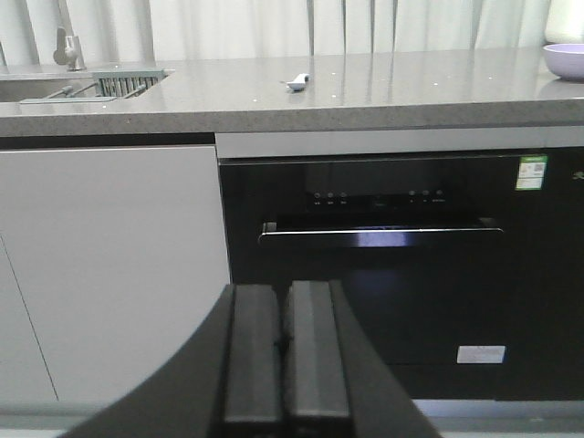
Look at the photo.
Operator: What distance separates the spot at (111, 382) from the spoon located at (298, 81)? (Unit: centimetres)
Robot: ~83.0 cm
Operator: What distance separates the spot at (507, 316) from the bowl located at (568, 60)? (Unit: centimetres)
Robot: ~52.1 cm
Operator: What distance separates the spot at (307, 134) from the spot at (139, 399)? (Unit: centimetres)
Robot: ~76.3 cm
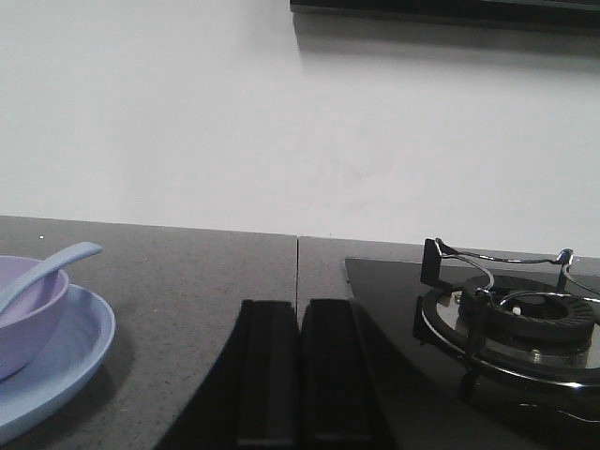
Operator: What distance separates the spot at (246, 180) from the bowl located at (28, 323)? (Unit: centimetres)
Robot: ~42.2 cm
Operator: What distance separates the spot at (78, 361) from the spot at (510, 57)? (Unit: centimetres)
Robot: ~62.8 cm
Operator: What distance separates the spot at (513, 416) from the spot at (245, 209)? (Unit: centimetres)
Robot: ~46.4 cm
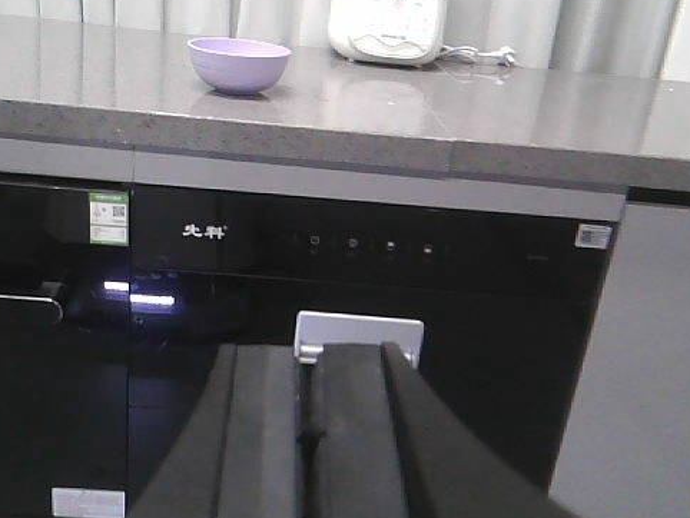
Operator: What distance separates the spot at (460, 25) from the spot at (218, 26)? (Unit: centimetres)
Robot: ~47.7 cm
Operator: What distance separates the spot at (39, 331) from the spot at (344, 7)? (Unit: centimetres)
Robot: ~73.5 cm
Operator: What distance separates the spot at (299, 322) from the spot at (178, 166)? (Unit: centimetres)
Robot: ~25.6 cm
